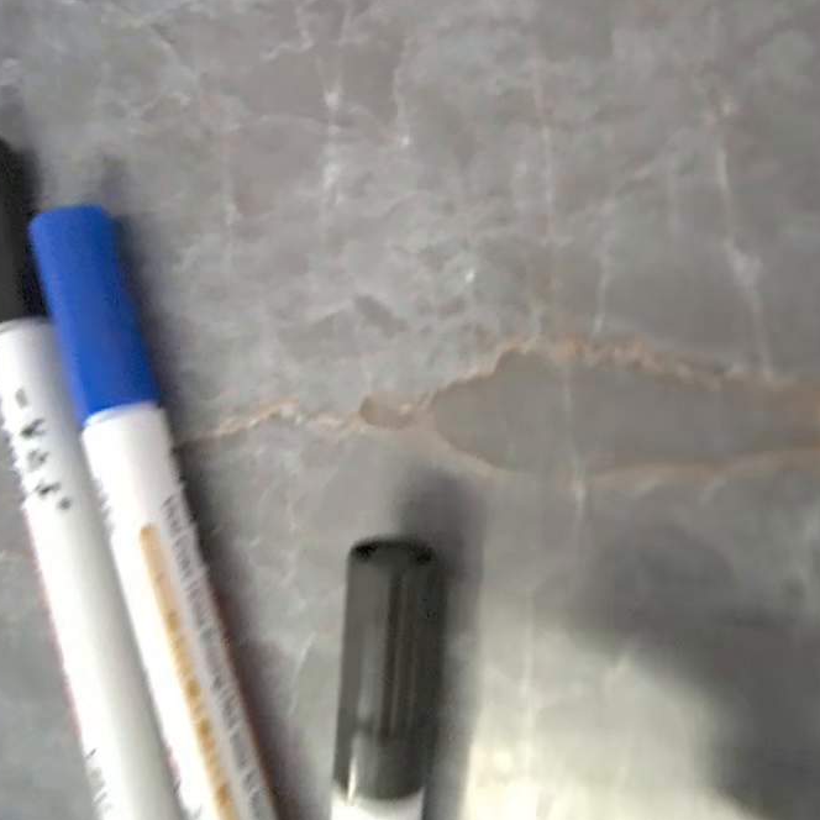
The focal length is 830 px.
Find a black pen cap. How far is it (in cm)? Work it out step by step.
Location: (395, 606)
Edges: (383, 799), (400, 539)
Apparent size = √((400 - 383)² + (799 - 539)²) = 261 px
Actual size ≈ 3.6 cm
Depth = focal length × actual size / apparent size = 830 × 3.6 / 261 = 11.4 cm
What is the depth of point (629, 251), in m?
0.10
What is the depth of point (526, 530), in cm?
11.5
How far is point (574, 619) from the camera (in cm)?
11.3
